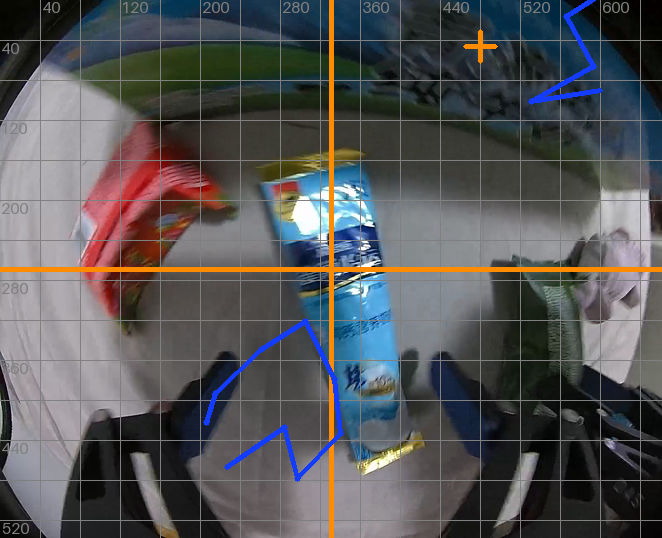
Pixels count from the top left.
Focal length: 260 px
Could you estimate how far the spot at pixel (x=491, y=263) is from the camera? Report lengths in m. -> 0.169
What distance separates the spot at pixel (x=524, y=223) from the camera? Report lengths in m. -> 0.165
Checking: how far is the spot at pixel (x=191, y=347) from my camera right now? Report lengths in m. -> 0.165
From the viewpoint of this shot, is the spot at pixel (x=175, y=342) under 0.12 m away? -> No.
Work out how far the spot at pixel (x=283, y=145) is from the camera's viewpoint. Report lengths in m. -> 0.148
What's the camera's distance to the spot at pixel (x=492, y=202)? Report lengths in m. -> 0.163
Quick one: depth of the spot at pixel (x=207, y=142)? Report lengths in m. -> 0.144
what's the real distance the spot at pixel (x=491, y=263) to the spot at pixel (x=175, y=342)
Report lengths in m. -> 0.250
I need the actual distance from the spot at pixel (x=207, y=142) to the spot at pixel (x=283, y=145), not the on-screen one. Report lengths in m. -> 0.057
